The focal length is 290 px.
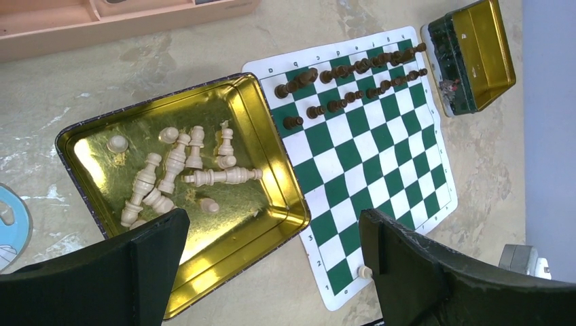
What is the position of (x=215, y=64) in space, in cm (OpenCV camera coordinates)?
(-8.2, -10.8, 31.3)

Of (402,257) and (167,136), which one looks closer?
(402,257)

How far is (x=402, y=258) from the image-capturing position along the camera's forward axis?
10.0cm

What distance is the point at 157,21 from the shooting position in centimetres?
25.9

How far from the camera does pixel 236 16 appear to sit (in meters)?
0.325

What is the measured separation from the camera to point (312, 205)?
37.2 centimetres

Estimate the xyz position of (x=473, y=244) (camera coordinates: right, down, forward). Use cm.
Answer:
(35.8, 15.6, 57.1)

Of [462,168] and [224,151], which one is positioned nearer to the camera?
[224,151]

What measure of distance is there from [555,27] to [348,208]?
2.413 ft

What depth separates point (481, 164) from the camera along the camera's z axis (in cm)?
59.3

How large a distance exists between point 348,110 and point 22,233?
0.366 m

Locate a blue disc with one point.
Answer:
[11,228]

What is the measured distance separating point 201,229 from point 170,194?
48 mm

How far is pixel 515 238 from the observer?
2.189 feet

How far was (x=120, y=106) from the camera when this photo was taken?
0.266 metres

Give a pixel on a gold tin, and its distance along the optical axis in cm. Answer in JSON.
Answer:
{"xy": [278, 156], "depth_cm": 30.6}

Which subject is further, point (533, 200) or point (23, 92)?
point (533, 200)

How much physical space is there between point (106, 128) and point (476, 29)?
0.659 m

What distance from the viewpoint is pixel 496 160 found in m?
0.624
